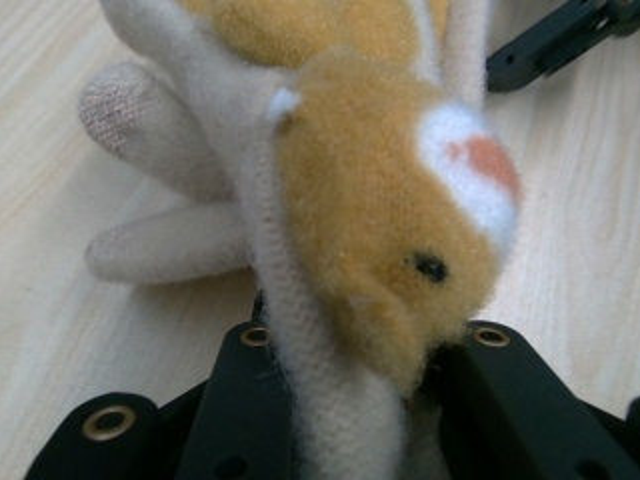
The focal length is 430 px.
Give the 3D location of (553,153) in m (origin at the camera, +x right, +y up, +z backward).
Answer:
(0.091, 0.034, -0.171)

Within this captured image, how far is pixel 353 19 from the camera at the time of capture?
8.1 centimetres

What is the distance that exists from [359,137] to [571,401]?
4.8cm

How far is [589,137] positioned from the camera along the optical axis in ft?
0.58

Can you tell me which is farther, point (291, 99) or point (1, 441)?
point (1, 441)

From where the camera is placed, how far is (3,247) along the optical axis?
13.3 cm

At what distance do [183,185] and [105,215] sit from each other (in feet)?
0.20

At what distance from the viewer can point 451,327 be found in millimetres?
72

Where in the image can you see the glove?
[367,201]

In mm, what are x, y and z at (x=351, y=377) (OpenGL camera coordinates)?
(5, -22, -69)

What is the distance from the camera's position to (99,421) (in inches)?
2.40

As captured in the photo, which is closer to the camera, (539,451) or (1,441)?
(539,451)

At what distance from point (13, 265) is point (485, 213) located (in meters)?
0.14

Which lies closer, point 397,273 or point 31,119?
point 397,273

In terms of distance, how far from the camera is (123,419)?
0.06 m

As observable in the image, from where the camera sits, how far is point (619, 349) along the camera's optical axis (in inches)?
5.74

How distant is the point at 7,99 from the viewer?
151mm

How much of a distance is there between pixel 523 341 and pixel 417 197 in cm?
3.5
